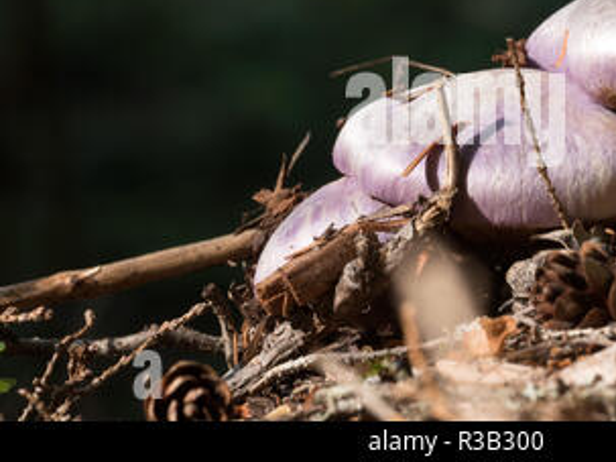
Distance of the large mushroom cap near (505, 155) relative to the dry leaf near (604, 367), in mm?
102
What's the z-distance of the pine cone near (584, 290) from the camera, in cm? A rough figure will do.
39
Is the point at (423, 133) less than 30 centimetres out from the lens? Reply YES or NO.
NO
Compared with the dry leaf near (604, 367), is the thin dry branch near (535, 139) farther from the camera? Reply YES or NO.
YES
